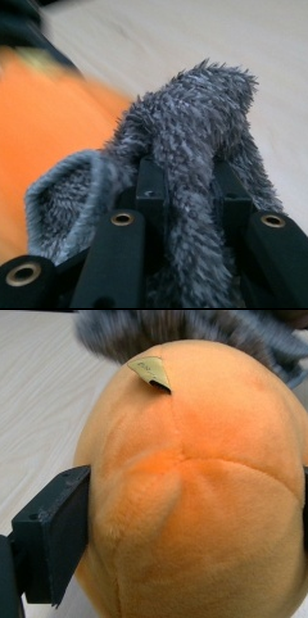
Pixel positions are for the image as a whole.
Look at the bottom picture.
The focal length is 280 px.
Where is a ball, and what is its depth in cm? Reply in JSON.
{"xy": [196, 469], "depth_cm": 6.8}
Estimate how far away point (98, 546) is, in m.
0.073
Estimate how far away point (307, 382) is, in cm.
29.1
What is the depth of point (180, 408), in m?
0.074
